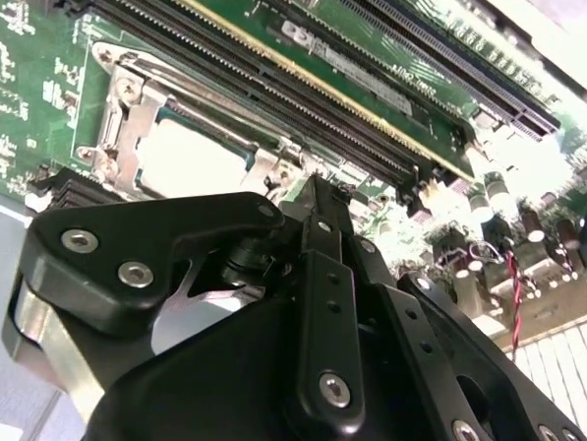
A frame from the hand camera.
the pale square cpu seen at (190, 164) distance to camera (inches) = 6.6
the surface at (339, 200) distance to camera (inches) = 6.1
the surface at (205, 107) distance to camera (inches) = 6.0
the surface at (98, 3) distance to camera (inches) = 5.0
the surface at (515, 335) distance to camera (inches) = 6.1
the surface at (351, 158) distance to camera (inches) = 6.1
